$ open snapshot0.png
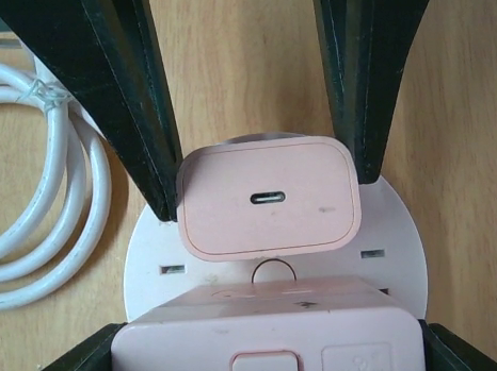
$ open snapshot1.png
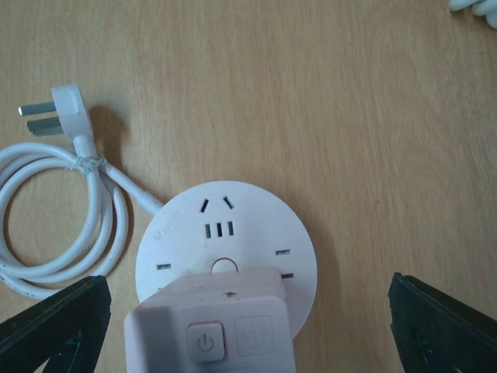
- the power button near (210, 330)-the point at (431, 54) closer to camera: power button near (210, 330)
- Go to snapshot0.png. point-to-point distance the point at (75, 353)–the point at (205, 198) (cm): 4.1
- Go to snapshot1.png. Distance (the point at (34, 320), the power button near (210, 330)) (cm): 5.5
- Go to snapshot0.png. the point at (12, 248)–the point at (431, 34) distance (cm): 19.2
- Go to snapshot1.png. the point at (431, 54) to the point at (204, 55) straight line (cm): 15.4
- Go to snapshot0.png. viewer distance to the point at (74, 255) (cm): 17.1
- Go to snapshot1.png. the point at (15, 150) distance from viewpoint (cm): 20.0
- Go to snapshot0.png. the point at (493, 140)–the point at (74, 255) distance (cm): 17.5
